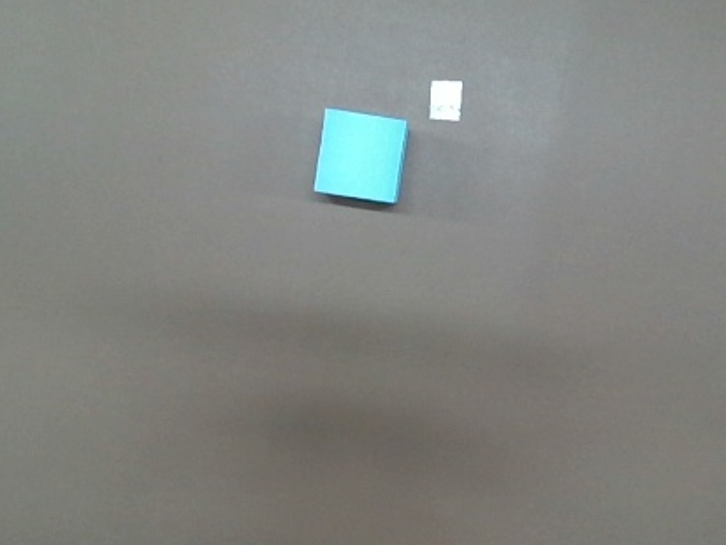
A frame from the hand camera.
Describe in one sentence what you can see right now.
A bright turquoise square block and a small white rectangular piece lie near each other on a plain grey-brown surface.

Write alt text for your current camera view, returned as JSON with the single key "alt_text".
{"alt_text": "A turquoise square block beside a small white rectangle on a plain grey-brown surface"}

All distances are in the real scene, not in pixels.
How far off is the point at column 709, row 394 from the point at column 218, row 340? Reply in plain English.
About 42.2 centimeters.

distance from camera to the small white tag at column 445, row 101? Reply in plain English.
Maybe 54.1 centimeters.

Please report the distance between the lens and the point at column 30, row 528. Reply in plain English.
The point at column 30, row 528 sits about 61.7 centimeters away.

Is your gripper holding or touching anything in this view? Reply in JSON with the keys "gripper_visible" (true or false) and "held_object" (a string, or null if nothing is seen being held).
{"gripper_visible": false, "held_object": null}

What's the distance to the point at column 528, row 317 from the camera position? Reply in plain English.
That's 56.5 centimeters.

